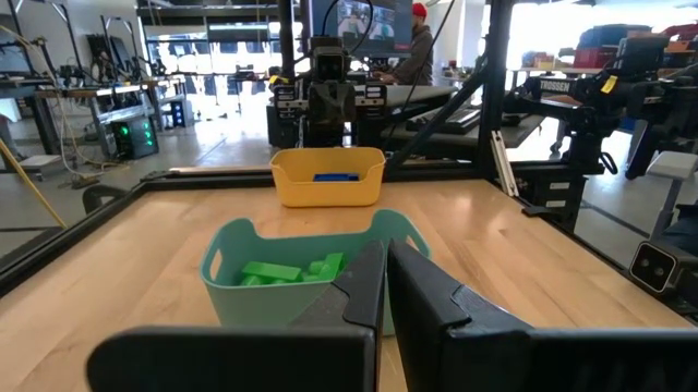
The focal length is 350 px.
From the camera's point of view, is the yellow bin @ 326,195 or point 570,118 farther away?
Point 570,118, it's more distant.
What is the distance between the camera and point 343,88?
That's 54.4 cm.
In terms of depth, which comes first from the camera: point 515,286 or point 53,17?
Point 515,286 sits closer.
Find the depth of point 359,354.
Estimated at 3.6 cm.
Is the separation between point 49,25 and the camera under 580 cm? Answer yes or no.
Yes
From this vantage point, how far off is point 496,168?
Approximately 76.6 cm.
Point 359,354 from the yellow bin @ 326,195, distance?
Around 58.7 cm.
